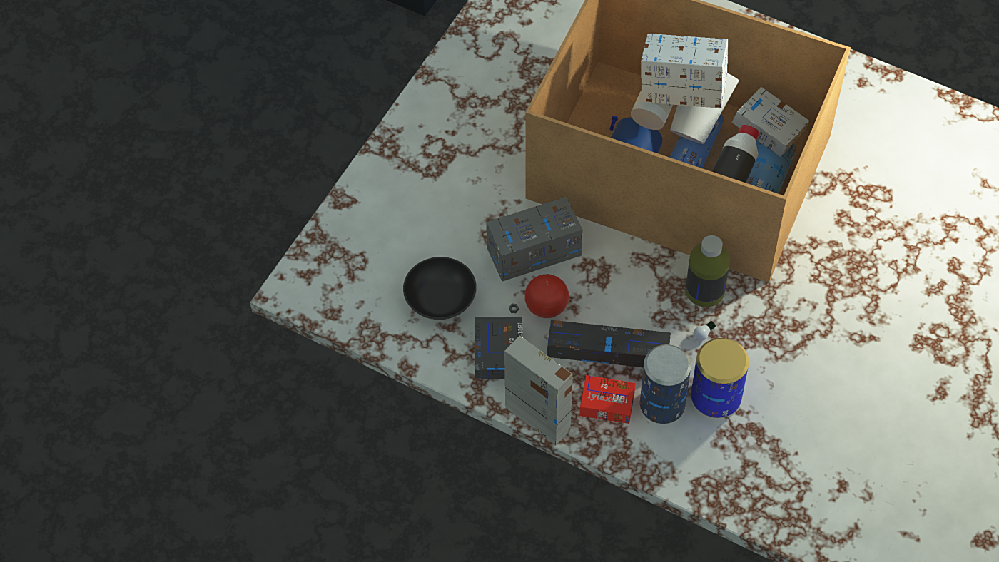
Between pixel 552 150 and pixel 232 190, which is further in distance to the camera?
pixel 232 190

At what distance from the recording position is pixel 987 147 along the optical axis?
9.822ft

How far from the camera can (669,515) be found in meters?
3.557

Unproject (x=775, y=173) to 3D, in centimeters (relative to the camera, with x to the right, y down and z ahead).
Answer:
(42.2, -16.4, 289.5)

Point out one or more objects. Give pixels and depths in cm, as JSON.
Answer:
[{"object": "box", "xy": [771, 121], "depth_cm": 289.9}, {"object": "can", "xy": [665, 384], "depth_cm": 263.6}]

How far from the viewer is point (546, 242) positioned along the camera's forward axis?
2.823 m

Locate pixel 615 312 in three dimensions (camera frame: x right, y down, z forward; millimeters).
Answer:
(174, 47, 2839)

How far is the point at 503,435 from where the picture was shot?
365.2 centimetres

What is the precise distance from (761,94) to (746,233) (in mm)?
264

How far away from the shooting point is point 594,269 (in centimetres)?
288.0

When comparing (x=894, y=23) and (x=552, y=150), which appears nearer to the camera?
(x=552, y=150)

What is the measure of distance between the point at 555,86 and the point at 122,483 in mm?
1287

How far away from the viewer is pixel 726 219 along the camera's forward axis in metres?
2.776

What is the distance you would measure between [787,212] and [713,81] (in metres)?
0.222

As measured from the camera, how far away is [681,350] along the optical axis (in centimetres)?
266.1

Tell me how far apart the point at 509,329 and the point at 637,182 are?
0.287 metres

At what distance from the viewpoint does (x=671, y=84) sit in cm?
281.1
